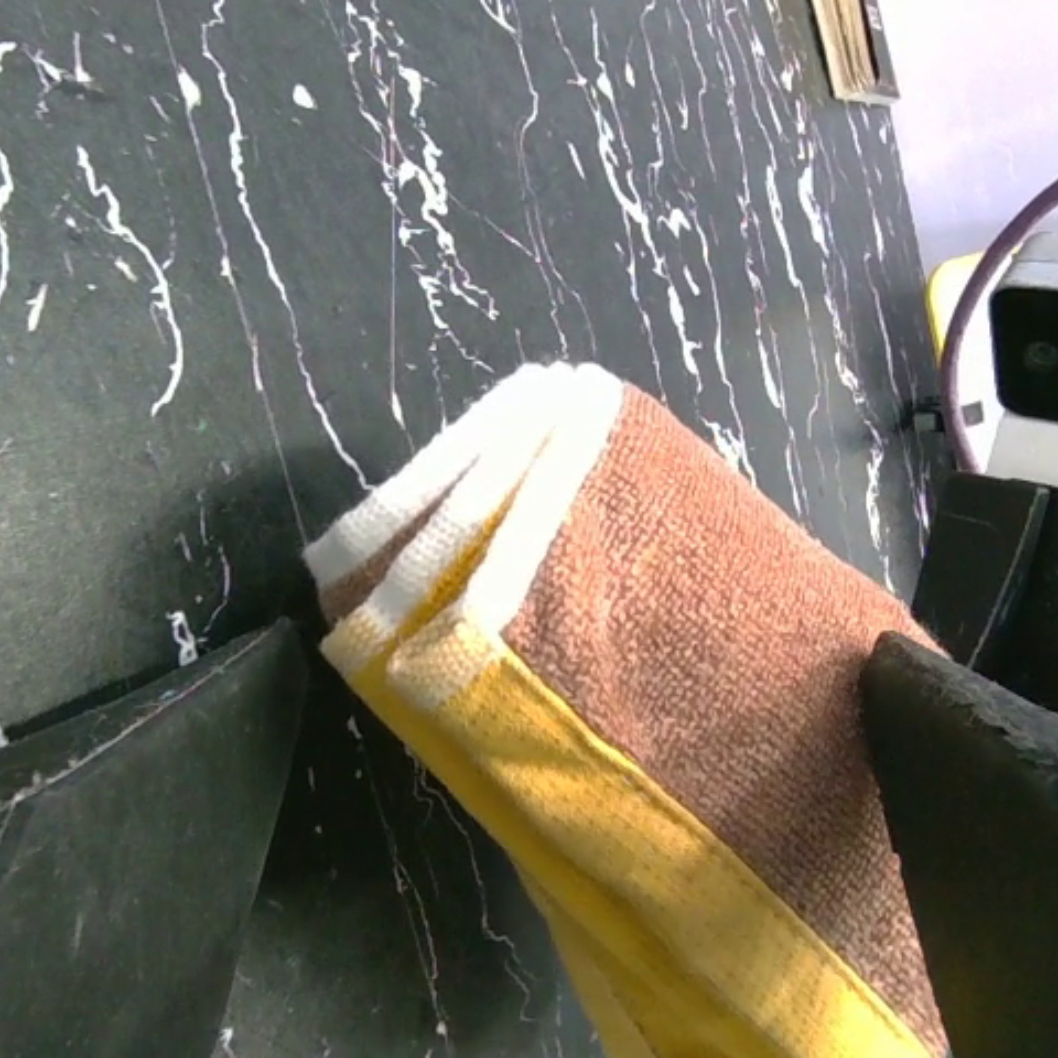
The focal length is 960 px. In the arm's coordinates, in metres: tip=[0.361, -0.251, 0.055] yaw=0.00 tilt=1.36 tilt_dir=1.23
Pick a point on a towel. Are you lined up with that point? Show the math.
Towel: pixel (602, 638)
Spot straight below the gripper: (576, 658)
Gap right in the image ≈ -0.016 m, after correcting for the viewing angle (in raw pixels, the point is right of the landing spot)
Gap up in the image ≈ -0.001 m
Image right, in the arm's axes = (cos(yaw), sin(yaw)) = (cos(0.00), sin(0.00)) = (1.000, 0.000)
Image up, in the arm's axes = (-sin(yaw), cos(yaw)) = (0.000, 1.000)
Move = gap right · image right + gap up · image up = -0.016 · (1.000, 0.000) + (-0.001) · (0.000, 1.000) = (-0.016, -0.001) m
Goal = tip + move = (0.361, -0.251) + (-0.016, -0.001) = (0.345, -0.252) m
Length of the move = √((-0.016)² + (-0.001)²) = 0.016 m
Lined up (within 0.02 m)? 0.016 < 0.02, so yes
